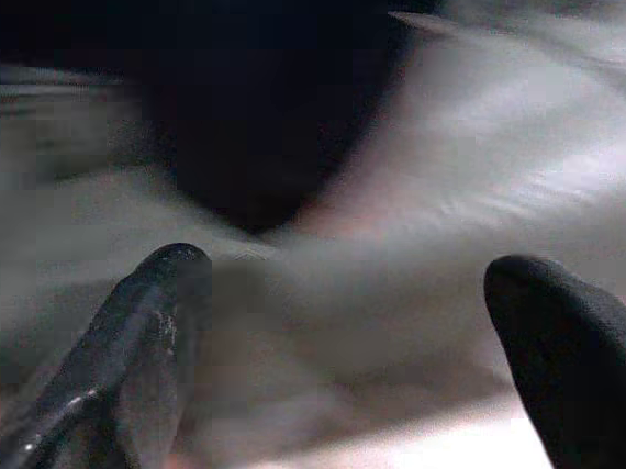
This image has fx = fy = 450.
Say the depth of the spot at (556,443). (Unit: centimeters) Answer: 7.4
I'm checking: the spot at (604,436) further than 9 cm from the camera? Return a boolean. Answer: False
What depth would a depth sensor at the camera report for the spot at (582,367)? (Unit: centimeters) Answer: 6.7
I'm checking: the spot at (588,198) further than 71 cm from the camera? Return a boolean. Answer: False
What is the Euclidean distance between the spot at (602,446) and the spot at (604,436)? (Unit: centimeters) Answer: 0.2
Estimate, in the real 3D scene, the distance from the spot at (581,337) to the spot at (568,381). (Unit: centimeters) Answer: 0.8
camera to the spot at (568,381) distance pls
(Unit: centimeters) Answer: 7.0
